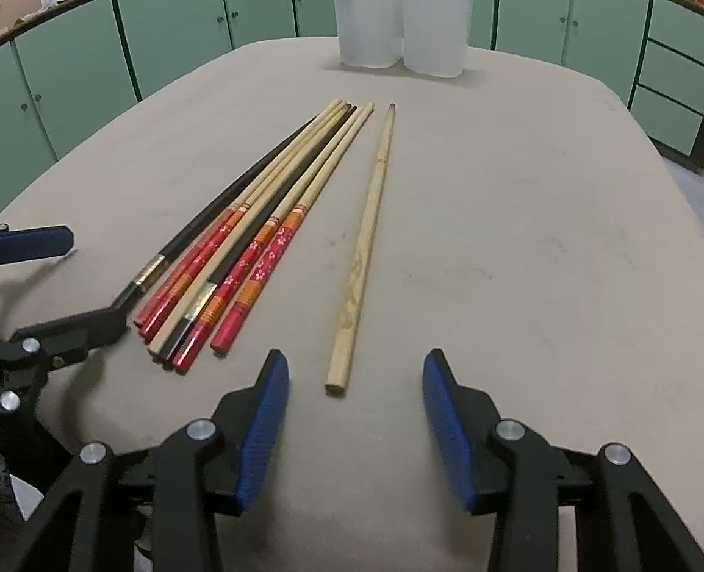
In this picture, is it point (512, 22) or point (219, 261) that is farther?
point (512, 22)

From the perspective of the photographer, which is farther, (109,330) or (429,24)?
(429,24)

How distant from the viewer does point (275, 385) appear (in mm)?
110

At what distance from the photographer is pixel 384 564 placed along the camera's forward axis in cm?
8.8

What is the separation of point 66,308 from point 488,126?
309 mm

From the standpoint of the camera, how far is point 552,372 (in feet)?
0.410

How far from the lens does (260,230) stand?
17.8 centimetres

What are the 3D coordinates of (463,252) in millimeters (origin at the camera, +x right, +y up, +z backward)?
(52, 15, -169)

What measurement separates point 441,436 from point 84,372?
0.147m

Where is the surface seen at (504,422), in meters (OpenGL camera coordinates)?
(0.036, -0.033, -0.080)

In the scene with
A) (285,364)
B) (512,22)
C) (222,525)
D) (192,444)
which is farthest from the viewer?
(512,22)

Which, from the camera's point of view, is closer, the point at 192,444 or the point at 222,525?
the point at 192,444

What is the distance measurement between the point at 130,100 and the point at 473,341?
1.652 m

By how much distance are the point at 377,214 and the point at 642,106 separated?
1.833 metres

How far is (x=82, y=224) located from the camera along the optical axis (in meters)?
0.205

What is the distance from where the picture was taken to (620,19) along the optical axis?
986 mm

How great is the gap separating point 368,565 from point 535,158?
9.84 inches

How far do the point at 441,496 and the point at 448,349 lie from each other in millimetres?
55

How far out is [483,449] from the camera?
0.076 meters

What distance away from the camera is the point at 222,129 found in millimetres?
275

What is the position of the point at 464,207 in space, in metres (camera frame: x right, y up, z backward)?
(0.060, 0.041, -0.191)

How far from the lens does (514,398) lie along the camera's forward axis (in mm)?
120

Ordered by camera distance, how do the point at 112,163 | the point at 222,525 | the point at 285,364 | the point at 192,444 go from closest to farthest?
1. the point at 192,444
2. the point at 222,525
3. the point at 285,364
4. the point at 112,163
